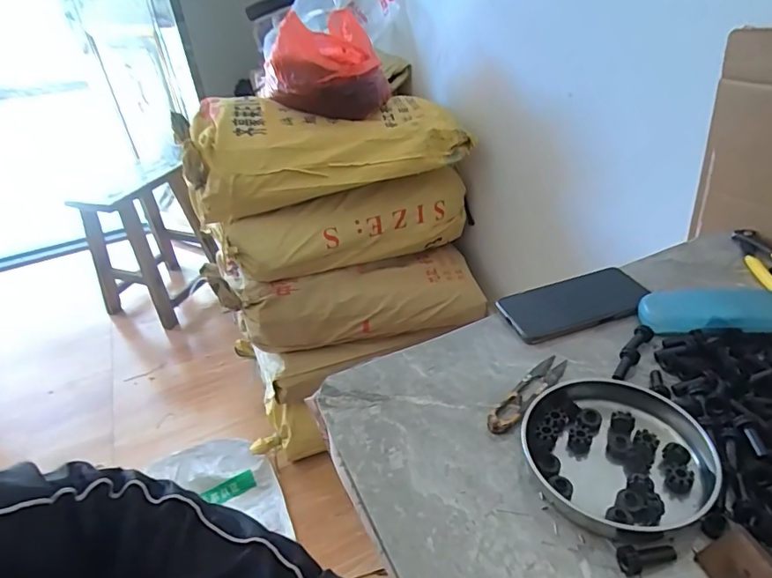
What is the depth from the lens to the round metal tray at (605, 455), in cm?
40.5
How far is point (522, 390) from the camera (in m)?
0.468
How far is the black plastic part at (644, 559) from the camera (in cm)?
34.4
